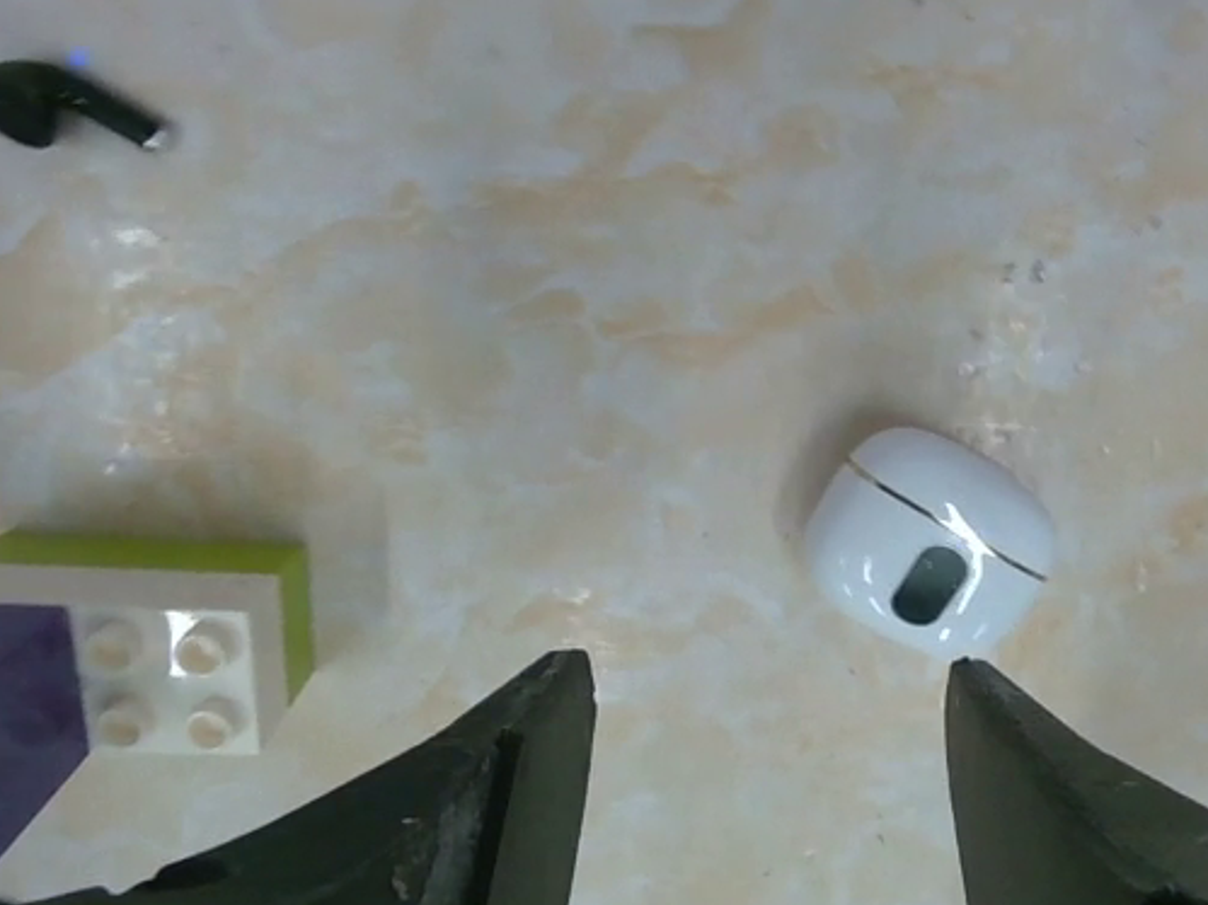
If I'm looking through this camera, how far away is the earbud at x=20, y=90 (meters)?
0.191 meters
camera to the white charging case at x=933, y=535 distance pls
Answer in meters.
0.223 meters
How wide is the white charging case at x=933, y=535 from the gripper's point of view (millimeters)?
51 millimeters
